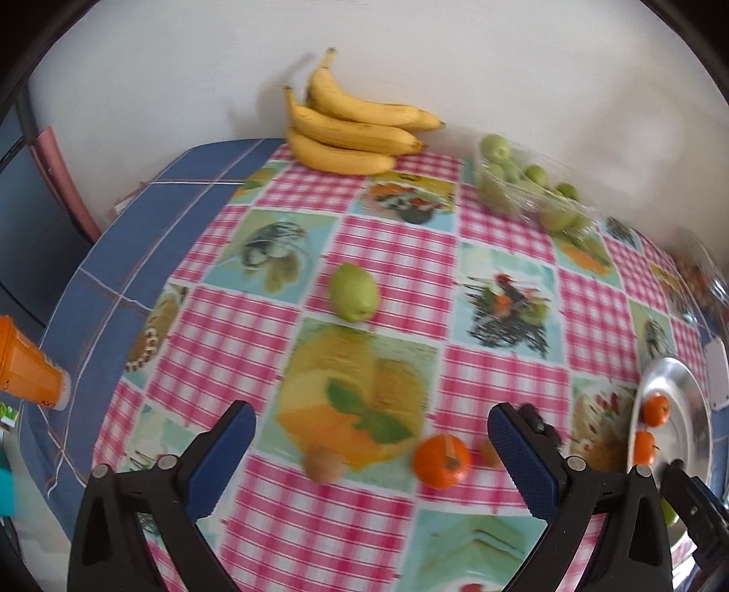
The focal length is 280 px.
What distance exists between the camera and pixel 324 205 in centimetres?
30.5

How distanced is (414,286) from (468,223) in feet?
0.380

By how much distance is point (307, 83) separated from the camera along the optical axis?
31.5cm

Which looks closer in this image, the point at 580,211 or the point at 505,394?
the point at 505,394

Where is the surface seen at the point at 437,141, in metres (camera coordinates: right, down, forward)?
(0.107, -0.280, 0.365)

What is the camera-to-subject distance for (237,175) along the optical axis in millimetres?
357

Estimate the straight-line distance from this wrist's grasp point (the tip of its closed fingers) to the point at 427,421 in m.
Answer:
0.085

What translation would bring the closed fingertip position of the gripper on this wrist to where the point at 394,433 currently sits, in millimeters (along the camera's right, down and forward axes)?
(18, 46, 58)

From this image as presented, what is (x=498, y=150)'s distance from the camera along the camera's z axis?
0.289 m

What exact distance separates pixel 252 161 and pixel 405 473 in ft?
1.552

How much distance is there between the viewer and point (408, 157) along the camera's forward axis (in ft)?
1.231

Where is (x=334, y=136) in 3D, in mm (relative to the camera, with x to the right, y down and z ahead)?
(-45, -241, 307)

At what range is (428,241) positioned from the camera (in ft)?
0.910

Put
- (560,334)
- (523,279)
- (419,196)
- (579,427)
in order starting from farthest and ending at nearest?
(419,196) > (523,279) > (560,334) > (579,427)

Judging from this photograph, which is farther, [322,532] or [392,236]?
[392,236]

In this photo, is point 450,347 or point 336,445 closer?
point 336,445

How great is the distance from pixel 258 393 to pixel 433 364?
13.9 centimetres

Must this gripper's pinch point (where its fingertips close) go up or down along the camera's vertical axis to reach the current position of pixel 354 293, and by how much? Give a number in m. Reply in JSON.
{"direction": "up", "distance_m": 0.055}

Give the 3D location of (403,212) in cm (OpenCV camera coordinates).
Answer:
(3.8, -12.3, 29.9)

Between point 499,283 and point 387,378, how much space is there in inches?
5.77

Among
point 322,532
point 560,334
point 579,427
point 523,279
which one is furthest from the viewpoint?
point 523,279

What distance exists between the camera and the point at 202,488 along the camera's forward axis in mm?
60

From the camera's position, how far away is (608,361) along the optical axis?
0.211 metres

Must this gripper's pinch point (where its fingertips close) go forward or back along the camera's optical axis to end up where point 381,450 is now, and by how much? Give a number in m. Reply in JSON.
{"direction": "forward", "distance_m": 0.052}

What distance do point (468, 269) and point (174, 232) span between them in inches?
14.43

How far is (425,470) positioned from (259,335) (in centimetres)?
16.7

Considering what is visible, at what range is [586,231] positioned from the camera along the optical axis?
26.3 centimetres
